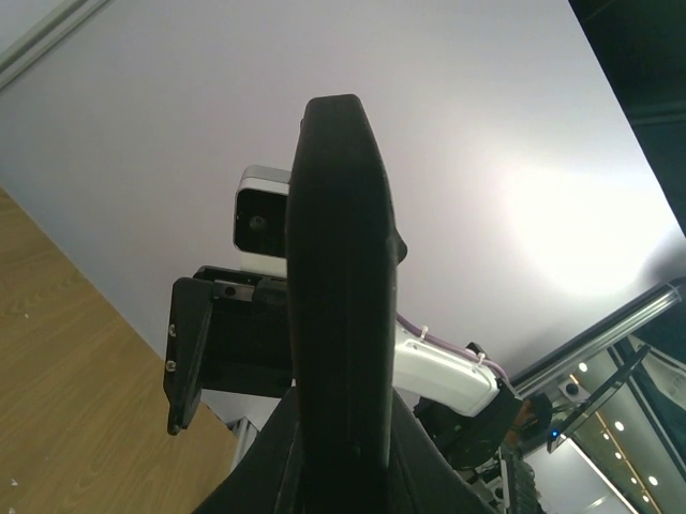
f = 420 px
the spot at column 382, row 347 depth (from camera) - 55 millimeters
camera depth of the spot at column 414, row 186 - 766 millimeters
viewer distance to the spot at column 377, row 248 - 51 millimeters
